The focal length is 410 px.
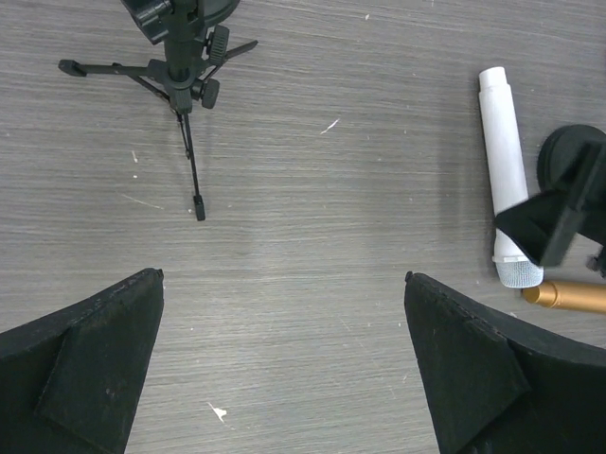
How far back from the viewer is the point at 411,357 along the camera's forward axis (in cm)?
43.0

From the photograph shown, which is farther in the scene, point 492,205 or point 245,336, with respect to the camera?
point 492,205

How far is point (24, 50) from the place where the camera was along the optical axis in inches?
13.07

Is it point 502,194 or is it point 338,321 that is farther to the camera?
point 502,194

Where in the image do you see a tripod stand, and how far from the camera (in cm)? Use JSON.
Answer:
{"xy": [183, 80], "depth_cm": 27.9}

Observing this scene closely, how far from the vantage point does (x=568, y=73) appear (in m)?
0.49

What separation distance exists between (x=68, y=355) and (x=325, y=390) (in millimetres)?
353

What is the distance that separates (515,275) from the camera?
1.397 ft

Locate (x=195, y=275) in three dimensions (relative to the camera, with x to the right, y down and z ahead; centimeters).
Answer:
(-9.8, 4.5, 36.9)

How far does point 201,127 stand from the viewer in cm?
37.3

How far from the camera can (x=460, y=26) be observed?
1.486 ft

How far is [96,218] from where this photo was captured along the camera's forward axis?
0.35 meters

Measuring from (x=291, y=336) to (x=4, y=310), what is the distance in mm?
247

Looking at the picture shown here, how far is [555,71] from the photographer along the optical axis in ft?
1.60

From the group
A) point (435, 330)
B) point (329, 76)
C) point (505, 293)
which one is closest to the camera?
point (435, 330)

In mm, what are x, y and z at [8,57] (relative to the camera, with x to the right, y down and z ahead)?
(-244, -141, 329)

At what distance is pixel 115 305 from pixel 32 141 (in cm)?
30.1

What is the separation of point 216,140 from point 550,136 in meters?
0.38
